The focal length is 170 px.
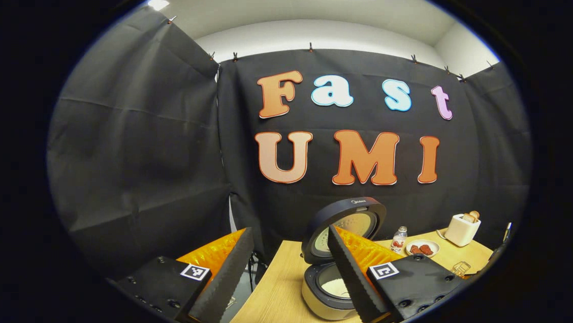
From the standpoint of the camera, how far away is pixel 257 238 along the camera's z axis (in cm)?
104.9

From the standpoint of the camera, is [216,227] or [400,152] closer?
[400,152]

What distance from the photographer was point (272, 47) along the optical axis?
89.5cm

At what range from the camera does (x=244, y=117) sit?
95.4cm

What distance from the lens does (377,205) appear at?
0.330m

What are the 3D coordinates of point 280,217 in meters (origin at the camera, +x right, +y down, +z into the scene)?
(-0.038, 0.376, 0.903)

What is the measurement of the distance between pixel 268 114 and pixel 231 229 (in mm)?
860

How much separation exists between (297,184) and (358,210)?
1.797 feet

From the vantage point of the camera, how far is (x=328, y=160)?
2.607ft

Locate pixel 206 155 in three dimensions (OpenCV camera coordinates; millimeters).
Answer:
(-442, -37, 821)

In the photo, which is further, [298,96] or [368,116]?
[298,96]

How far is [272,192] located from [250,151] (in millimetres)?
306

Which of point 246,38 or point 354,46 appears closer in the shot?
point 354,46

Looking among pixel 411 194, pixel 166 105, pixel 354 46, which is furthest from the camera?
pixel 354 46

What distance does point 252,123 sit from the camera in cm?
92.2

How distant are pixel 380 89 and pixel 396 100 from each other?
11.0 centimetres

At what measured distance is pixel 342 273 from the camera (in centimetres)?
9.1

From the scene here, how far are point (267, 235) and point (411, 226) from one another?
92.4 cm

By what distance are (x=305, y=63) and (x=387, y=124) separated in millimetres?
622

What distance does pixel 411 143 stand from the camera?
66.1cm

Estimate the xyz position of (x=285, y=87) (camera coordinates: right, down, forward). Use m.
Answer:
(-0.006, -0.484, 0.845)

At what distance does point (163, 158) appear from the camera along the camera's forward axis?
0.511 m

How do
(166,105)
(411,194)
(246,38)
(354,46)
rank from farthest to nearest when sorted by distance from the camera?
(246,38)
(354,46)
(411,194)
(166,105)
